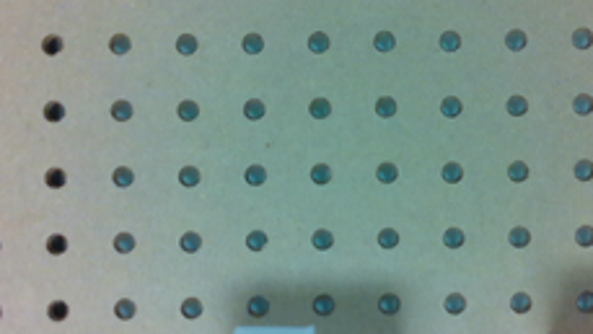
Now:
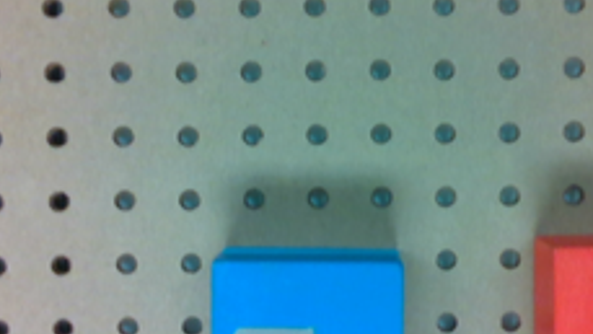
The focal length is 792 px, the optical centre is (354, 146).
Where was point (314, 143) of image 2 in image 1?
[320, 248]
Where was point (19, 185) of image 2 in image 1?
[17, 293]
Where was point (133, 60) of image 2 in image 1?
[135, 164]
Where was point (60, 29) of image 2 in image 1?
[62, 133]
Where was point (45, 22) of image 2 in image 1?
[46, 125]
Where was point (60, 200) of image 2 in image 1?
[59, 309]
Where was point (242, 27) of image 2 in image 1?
[246, 129]
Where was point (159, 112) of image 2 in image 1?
[161, 217]
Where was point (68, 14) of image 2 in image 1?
[70, 118]
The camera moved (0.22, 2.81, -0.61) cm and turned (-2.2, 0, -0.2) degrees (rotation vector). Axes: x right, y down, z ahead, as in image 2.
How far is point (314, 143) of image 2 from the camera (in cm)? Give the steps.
Same point in image 1: (320, 248)
Lens distortion: small
With the camera's turn undone = (320, 248) rotated by (2.2, 0, 0.2) degrees = (320, 217)
Shift in y = 217 − 143 = 74 px
Pixels from centre = 217 − 146 = 71 px
Depth = (focal length × move down − pixels from centre × move ahead) / shift = (792 × 2.81 − 71 × (-0.61)) / 74 = (2225.52 − (-43.31)) / 74 = 2268.83 / 74 = 30.7 cm
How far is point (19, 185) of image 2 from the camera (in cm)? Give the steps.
Same point in image 1: (17, 293)
Lens distortion: small
With the camera's turn undone = (17, 293) rotated by (2.2, 0, 0.2) degrees = (19, 261)
Shift in y = 261 − 185 = 76 px
Pixels from centre = 261 − 146 = 115 px
Depth = (focal length × move down − pixels from centre × move ahead) / shift = (792 × 2.81 − 115 × (-0.61)) / 76 = (2225.52 − (-70.15)) / 76 = 2295.67 / 76 = 30.2 cm
